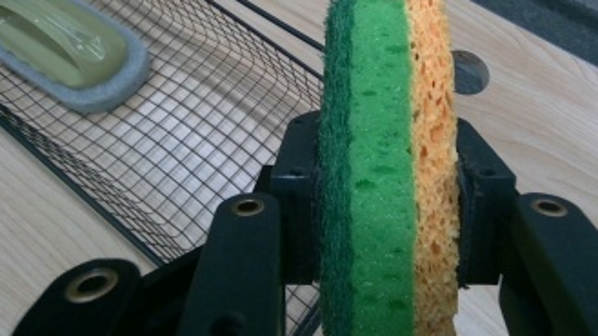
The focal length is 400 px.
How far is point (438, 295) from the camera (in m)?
0.072
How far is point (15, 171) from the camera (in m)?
0.294
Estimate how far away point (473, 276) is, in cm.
7.9
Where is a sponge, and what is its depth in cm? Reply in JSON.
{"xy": [388, 122], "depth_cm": 7.6}
